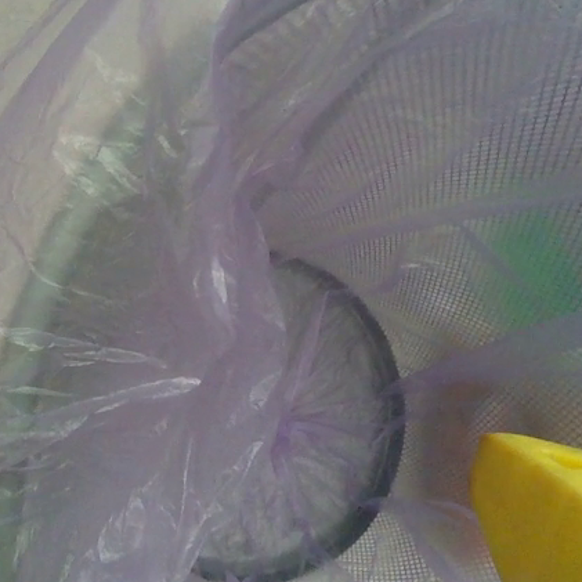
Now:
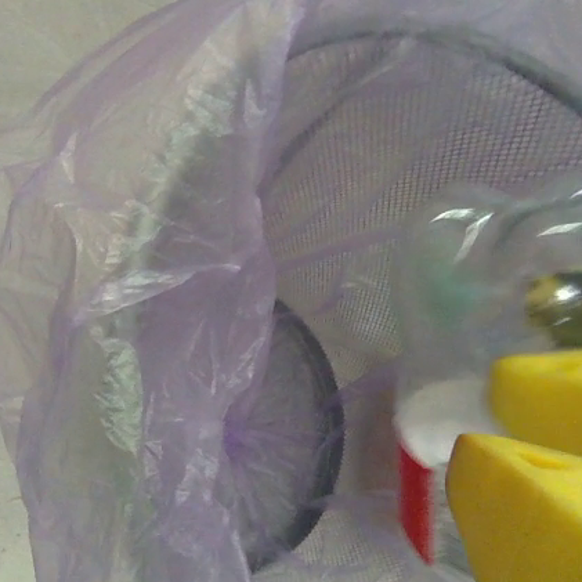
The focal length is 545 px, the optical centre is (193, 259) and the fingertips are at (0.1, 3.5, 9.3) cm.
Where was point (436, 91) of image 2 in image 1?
[525, 34]
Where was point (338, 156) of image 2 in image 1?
[387, 124]
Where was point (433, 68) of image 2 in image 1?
[521, 1]
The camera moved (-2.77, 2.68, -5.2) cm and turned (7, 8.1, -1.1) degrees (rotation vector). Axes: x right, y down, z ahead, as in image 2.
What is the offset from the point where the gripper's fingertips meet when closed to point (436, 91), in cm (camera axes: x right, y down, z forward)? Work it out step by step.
In image 1: (525, 34)
Lens distortion: small
Corrected for the turn = (525, 34) rotated by (-7, -8.1, 1.1) degrees = (420, 126)
Shift in y = 126 - 91 = 35 px
Pixels from centre = 126 - 259 = -133 px
Depth = (focal length × move down - pixels from centre × move ahead) / shift = (545 × 2.68 - (-133) × (-5.2)) / 35 = (1460.6 - 691.6) / 35 = 769 / 35 = 22.0 cm
Right of the camera = (x - centre x) × depth / focal length = (436 - 193) × 22.0 / 545 = 9.8 cm
Down from the camera = (y - centre y) × depth / focal length = (91 - 259) × 22.0 / 545 = -6.8 cm
From the fingertips = (right, down, depth) - fingertips = (9.8, -6.8, 22.0) - (0.1, 3.5, 9.3) = (9.7, -10.3, 12.7) cm
Would closing now pinch that exact spot? no
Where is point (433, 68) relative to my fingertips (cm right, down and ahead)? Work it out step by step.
In image 1: (521, 1)
Lens distortion: small
Corrected for the turn = (521, 1) rotated by (-7, -8.1, 1.1) degrees = (415, 98)
Shift in y = 98 - 68 = 30 px
Pixels from centre = 98 - 259 = -161 px
Depth = (focal length × move down - pixels from centre × move ahead) / shift = (545 × 2.68 - (-161) × (-5.2)) / 30 = (1460.6 - 837.2) / 30 = 623.4 / 30 = 20.8 cm
Right of the camera = (x - centre x) × depth / focal length = (433 - 193) × 20.8 / 545 = 9.2 cm
Down from the camera = (y - centre y) × depth / focal length = (68 - 259) × 20.8 / 545 = -7.3 cm
From the fingertips = (right, down, depth) - fingertips = (9.2, -7.3, 20.8) - (0.1, 3.5, 9.3) = (9.1, -10.8, 11.5) cm
Would closing now pinch that exact spot? no
